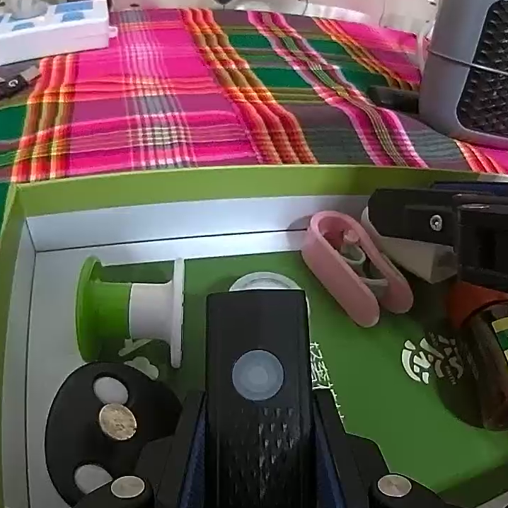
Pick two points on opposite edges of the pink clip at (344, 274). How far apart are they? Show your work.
Physical span ≈ 2.6 cm
Opposite edges: (326, 289), (379, 248)
Apparent span = √((379 - 326)² + (289 - 248)²) = 67 px
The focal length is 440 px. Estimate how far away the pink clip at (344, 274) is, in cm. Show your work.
Distance = focal length × physical span / apparent span = 440 × 2.6 / 67 = 17.1 cm
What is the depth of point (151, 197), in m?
0.153
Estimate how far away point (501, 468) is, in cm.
13.0
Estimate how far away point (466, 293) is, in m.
0.148
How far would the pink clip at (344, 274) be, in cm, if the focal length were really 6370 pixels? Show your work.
Distance = focal length × physical span / apparent span = 6370 × 2.6 / 67 = 247.2 cm
